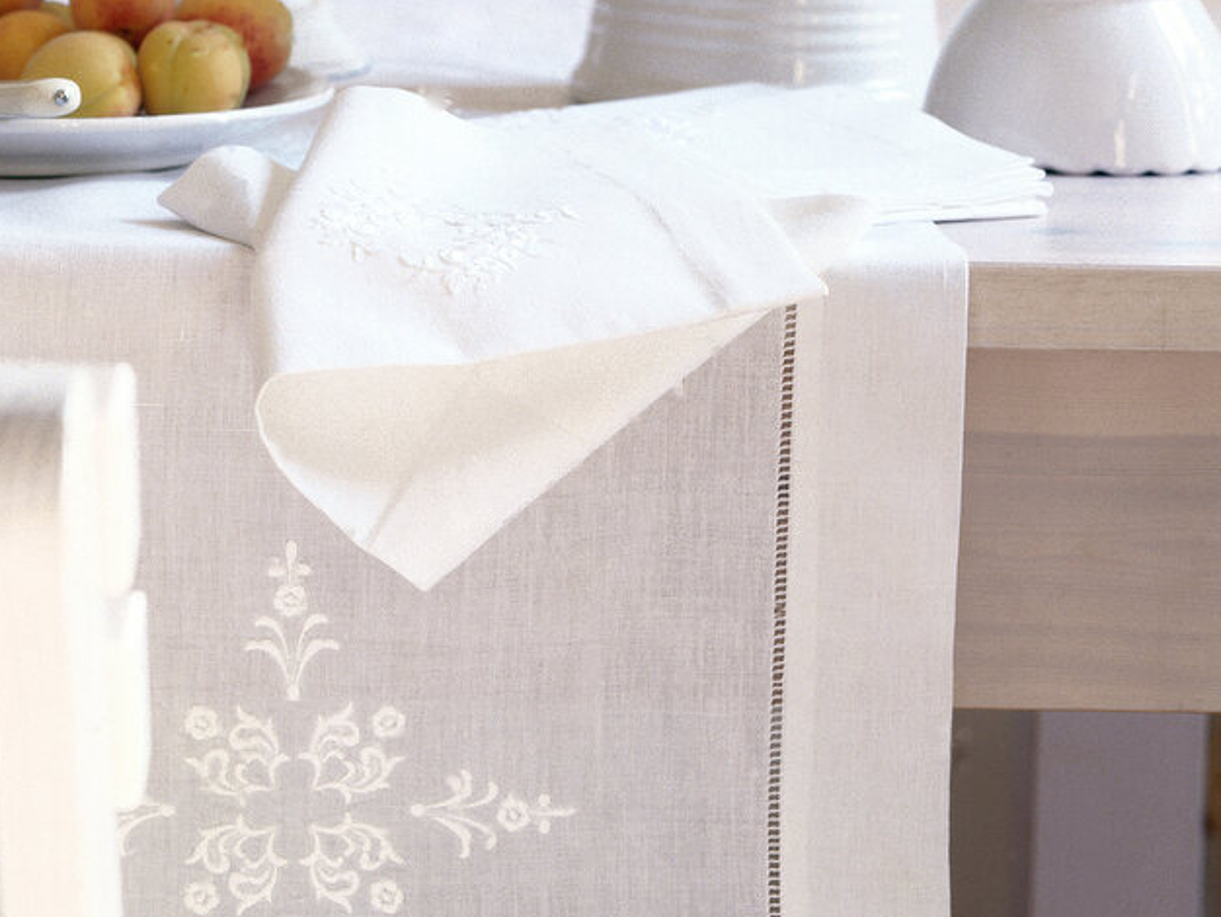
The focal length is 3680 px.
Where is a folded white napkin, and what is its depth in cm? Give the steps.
Pixel: (541, 279)
Edges: (258, 375), (1024, 162)
Span in the image = sqrt((1024 - 258)**2 + (375 - 162)**2) = 795 px
True span ~ 26.6 cm
Distance from the camera = focal length * true span / span in the image = 3680 * 26.6 / 795 = 123.1 cm
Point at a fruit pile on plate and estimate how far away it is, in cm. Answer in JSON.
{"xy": [73, 34], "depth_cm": 138.3}
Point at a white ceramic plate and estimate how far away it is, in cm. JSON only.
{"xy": [0, 137], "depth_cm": 133.5}
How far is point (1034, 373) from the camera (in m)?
1.286
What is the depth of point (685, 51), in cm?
149.3
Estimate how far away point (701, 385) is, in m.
1.247
